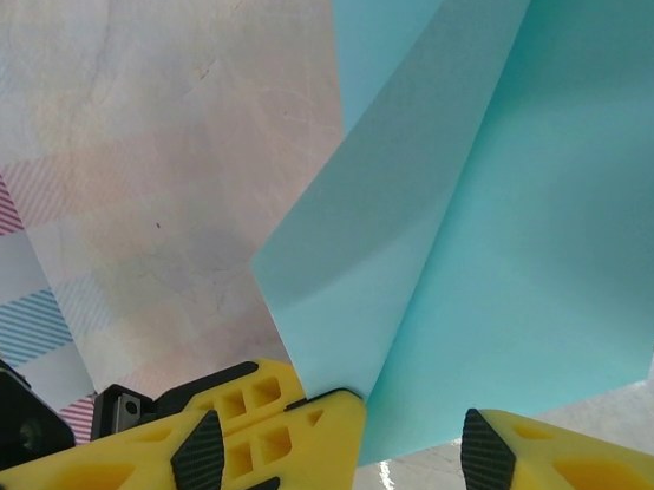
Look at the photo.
Prompt: I'd like the distance from the camera to the spot at pixel x=66, y=151. Tell me briefly.
Response: About 35.8 cm from the camera.

Prompt: I'd like the distance from the camera to the spot at pixel x=518, y=242. Tell me briefly.
Response: About 12.0 cm from the camera.

Prompt: I'd like the distance from the camera to the spot at pixel x=599, y=484. Tell me briefly.
Response: About 6.9 cm from the camera.

Prompt: I'd like the distance from the camera to the spot at pixel x=617, y=213. Tell me briefly.
Response: About 10.1 cm from the camera.

Prompt: I'd like the distance from the camera to the spot at pixel x=509, y=37. Tell me briefly.
Response: About 10.0 cm from the camera.

Prompt: I'd like the distance from the camera to the spot at pixel x=202, y=197. Tell me briefly.
Response: About 23.2 cm from the camera.

